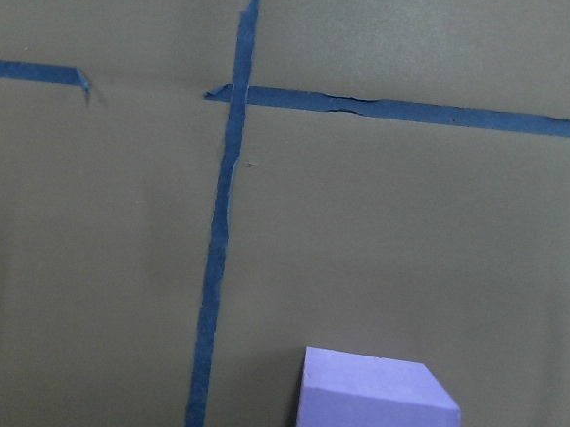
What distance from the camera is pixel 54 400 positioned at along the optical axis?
0.806 feet

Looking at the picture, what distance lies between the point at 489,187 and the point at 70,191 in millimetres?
223

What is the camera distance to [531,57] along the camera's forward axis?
23.3 cm

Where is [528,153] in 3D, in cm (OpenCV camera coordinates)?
(12.6, -3.1, 23.2)

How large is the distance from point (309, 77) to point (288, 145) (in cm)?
3.8

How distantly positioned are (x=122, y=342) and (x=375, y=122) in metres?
0.178

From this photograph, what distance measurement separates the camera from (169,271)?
24.4 centimetres

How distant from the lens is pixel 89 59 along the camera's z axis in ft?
0.825

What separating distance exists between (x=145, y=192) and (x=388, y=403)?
0.525 ft

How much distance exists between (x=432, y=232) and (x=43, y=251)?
0.682 ft

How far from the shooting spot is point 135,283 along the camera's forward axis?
245 mm

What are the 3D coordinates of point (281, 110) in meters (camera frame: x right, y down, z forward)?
(-0.002, -0.056, 0.242)

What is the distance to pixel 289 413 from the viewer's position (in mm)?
236

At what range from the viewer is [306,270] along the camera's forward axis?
238 mm

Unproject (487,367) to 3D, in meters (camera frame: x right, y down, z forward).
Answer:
(0.103, 0.079, 0.229)

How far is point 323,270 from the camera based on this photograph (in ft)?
0.780

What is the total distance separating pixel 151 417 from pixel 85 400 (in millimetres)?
37

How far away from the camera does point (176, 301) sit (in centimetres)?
24.3
